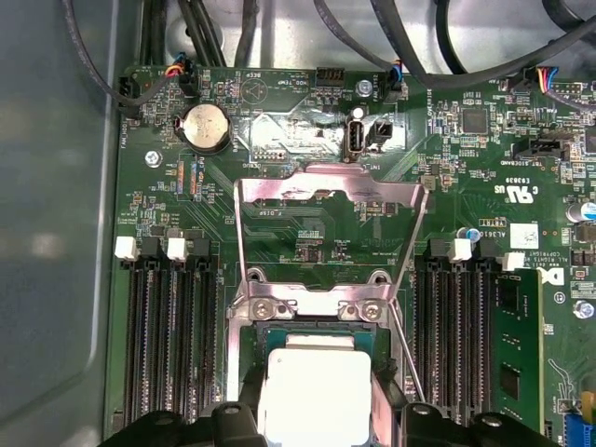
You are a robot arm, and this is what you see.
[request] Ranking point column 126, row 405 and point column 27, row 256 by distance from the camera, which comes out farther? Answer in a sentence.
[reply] I'd go with point column 126, row 405.
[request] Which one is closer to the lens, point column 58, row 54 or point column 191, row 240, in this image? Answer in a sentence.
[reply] Pretty sure it's point column 58, row 54.
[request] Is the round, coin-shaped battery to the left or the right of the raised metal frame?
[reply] Left
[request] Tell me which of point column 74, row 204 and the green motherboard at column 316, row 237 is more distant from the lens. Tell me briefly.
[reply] Looks like the green motherboard at column 316, row 237.
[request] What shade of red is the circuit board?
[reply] It's green, not red.
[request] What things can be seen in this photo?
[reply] A motherboard with a CPU, a raised metal socket frame, memory slots, a memory module, a coin battery, cables and part of a black gripper.
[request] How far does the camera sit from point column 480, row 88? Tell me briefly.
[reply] About 17.3 cm.
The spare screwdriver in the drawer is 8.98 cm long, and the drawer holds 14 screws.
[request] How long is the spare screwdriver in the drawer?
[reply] 8.98 cm
